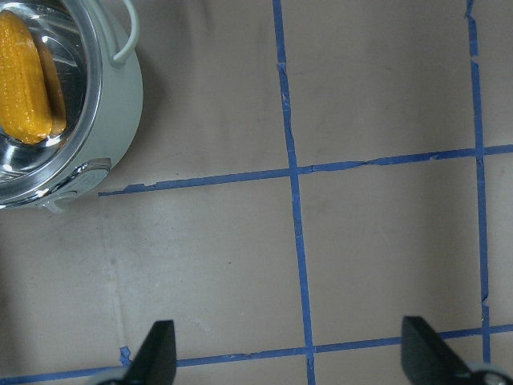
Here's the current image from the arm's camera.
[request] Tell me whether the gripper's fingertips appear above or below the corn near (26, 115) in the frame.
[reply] below
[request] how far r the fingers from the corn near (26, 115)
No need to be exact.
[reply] about 14 inches
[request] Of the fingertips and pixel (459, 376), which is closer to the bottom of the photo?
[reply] pixel (459, 376)
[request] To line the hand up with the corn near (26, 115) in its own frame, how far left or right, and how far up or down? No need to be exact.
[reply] left: 10 inches / up: 5 inches
